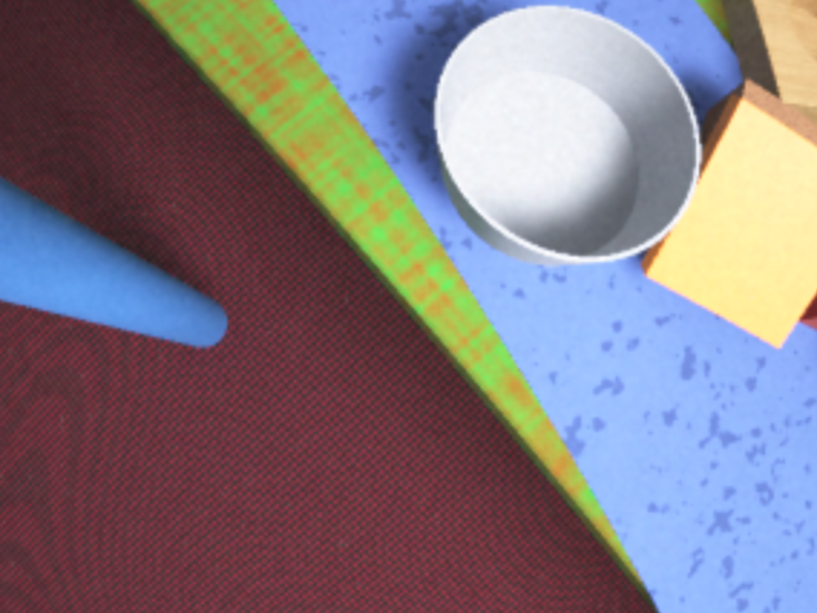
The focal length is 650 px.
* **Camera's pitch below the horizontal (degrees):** 82
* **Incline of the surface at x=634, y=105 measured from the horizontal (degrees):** 81
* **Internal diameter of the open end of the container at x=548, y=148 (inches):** 4.3
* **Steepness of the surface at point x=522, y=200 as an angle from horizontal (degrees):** 0
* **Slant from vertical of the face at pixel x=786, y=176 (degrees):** 56
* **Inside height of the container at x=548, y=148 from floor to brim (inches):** 1.8
